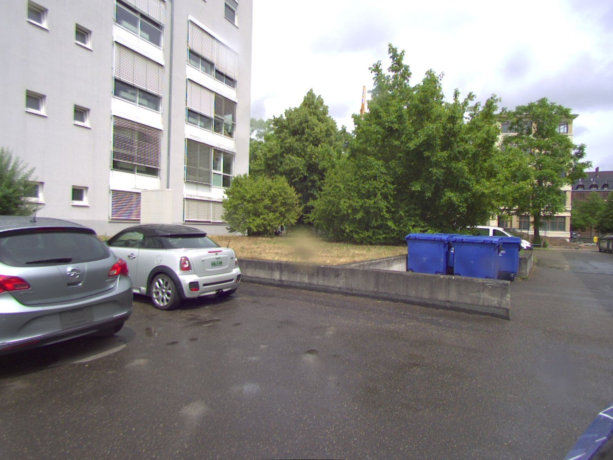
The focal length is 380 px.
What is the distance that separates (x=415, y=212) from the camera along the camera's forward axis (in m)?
16.0

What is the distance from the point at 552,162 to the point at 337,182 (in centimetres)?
3050

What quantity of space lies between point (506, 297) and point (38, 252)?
28.3 ft

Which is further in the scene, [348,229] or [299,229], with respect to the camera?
[299,229]

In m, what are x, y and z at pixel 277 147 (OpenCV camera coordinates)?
(-2.47, -6.76, 32.41)

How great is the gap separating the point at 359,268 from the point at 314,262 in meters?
1.04

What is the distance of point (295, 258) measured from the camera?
9.27 meters

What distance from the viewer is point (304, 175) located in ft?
112

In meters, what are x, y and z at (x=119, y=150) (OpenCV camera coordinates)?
(-8.25, -3.37, 16.77)

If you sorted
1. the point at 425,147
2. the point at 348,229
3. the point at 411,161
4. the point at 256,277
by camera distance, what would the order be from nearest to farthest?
the point at 256,277 → the point at 425,147 → the point at 348,229 → the point at 411,161

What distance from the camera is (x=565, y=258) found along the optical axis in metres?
22.7

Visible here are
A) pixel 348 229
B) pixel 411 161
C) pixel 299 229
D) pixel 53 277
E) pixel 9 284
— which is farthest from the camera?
pixel 299 229

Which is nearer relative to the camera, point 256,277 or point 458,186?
point 256,277

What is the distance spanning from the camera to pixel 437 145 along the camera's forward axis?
1461 centimetres

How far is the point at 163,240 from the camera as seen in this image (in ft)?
22.4

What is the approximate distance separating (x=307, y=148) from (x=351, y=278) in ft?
81.7

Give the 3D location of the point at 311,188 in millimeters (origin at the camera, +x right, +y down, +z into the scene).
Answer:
(450, -3423, 32908)

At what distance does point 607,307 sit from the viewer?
25.7 feet

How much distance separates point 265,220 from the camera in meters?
18.7

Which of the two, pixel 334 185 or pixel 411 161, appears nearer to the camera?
pixel 334 185

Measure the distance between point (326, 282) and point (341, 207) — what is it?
8.64 m

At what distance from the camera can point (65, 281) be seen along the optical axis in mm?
3895

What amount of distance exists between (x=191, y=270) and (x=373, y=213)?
10751mm
